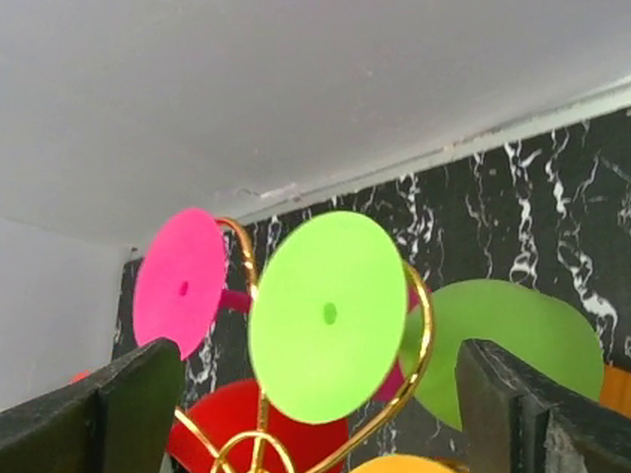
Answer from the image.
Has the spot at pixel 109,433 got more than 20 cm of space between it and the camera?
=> No
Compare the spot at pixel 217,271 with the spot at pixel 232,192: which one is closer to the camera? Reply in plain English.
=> The spot at pixel 217,271 and the spot at pixel 232,192 differ in depth, and the closer of them is the spot at pixel 217,271.
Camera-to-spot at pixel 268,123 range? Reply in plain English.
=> The spot at pixel 268,123 has a depth from the camera of 65.7 cm.
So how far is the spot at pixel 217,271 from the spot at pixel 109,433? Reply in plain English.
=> From the spot at pixel 217,271 to the spot at pixel 109,433 it is 16.2 cm.
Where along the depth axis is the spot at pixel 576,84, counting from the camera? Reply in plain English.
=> The spot at pixel 576,84 sits 53.7 cm from the camera.
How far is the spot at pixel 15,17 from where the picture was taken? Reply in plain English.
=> The z-distance from the camera to the spot at pixel 15,17 is 53.2 cm.
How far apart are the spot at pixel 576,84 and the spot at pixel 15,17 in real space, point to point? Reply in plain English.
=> As the crow flies, the spot at pixel 576,84 to the spot at pixel 15,17 is 49.9 cm.
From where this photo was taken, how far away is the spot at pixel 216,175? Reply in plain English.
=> From the viewpoint of this photo, the spot at pixel 216,175 is 77.8 cm away.
